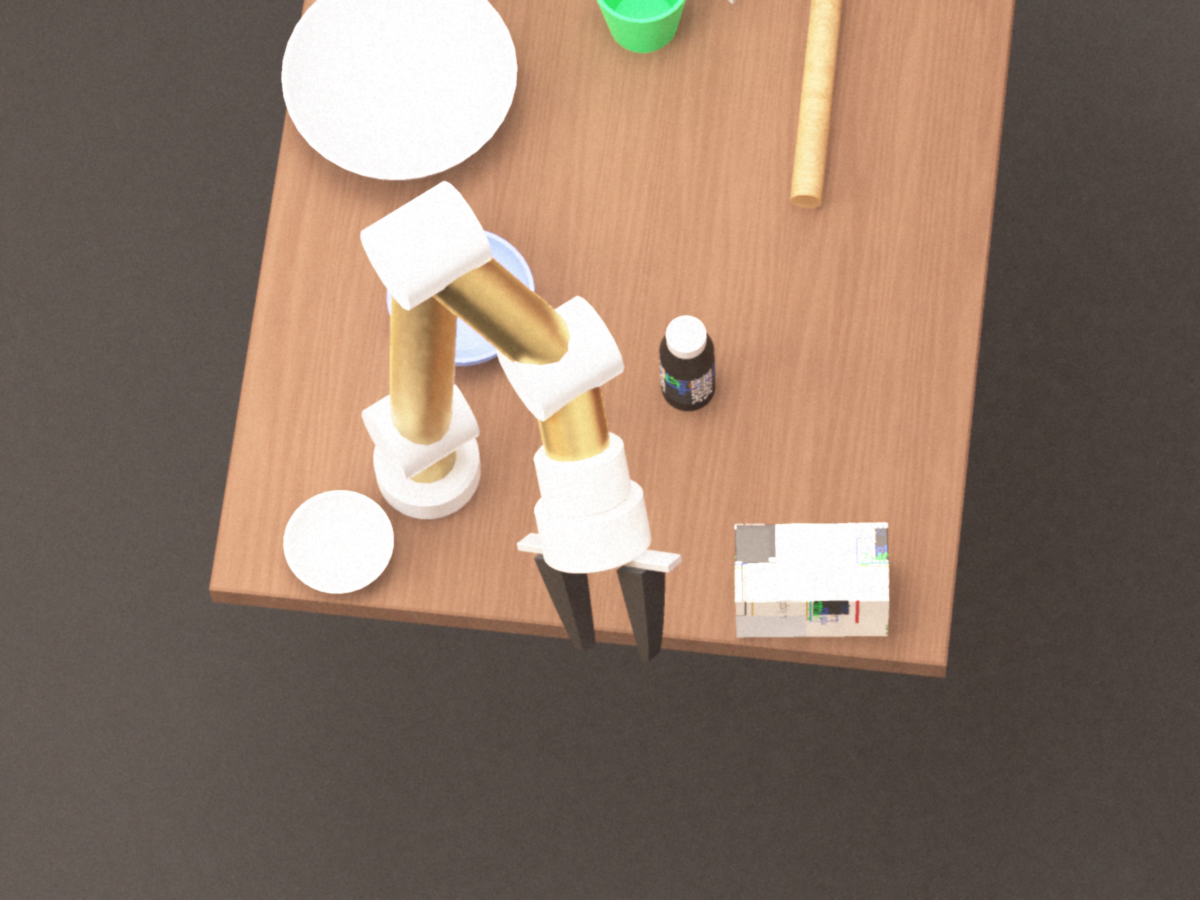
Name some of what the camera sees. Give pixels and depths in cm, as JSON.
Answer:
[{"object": "box", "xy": [811, 580], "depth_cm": 396.4}, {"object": "bowl", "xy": [399, 82], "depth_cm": 421.8}]

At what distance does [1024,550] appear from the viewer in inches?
187.76

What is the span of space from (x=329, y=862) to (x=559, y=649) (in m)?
0.29

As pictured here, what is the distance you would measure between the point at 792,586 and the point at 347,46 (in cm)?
60.8

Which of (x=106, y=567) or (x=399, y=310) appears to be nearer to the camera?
(x=399, y=310)

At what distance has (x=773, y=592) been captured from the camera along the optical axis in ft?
13.00

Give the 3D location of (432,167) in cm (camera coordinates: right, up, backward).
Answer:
(-13.3, 22.4, -416.4)

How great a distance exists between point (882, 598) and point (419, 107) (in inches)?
23.01

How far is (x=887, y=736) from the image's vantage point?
4.71m

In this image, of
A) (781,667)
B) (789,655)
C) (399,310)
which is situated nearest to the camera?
(399,310)

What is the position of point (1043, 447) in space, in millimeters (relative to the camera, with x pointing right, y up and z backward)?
(406, 2, -4807)

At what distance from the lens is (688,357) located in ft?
13.20

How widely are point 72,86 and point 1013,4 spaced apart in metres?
1.12

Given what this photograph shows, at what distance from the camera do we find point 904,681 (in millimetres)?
4725

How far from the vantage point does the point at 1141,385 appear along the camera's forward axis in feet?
15.84

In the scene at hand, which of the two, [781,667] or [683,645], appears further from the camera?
[781,667]

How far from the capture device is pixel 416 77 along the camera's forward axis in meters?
4.22

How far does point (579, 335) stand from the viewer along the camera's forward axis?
3669 mm
